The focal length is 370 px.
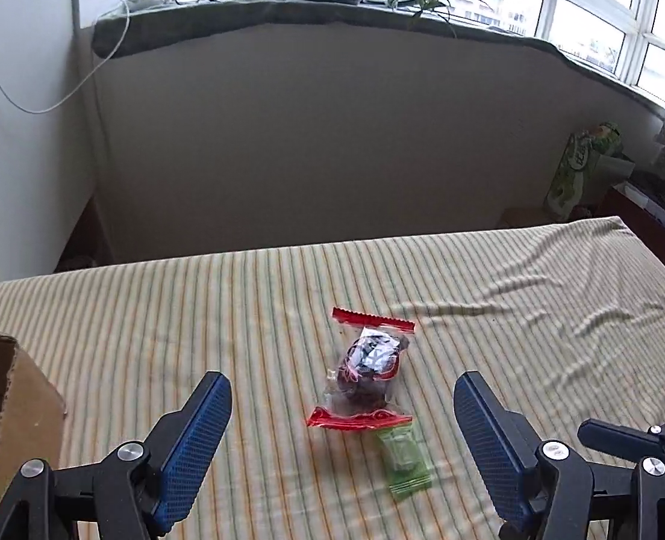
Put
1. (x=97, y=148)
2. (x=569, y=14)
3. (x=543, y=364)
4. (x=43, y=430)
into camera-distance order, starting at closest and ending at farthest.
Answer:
(x=43, y=430)
(x=543, y=364)
(x=97, y=148)
(x=569, y=14)

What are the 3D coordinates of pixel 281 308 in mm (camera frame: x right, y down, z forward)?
(-35, 27, 255)

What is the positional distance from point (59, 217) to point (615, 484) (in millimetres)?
645

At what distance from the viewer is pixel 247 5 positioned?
470mm

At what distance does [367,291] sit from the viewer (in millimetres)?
274

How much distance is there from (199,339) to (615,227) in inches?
19.91

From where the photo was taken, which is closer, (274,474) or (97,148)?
(274,474)

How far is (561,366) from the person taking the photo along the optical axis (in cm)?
23.3

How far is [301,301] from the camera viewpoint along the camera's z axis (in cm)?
26.1

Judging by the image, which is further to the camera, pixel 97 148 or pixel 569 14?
pixel 569 14

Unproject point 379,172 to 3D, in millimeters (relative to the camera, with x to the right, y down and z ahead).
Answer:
(93, -196, 724)

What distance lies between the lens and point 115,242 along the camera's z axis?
2.301 ft

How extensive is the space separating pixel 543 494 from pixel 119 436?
0.21m

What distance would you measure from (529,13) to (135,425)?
187.6 centimetres

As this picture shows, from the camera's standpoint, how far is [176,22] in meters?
0.46

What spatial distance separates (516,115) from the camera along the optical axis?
697 mm

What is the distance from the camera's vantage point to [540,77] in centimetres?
63.9

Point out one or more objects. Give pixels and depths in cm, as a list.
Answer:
- bed (230, 312): 24.7 cm
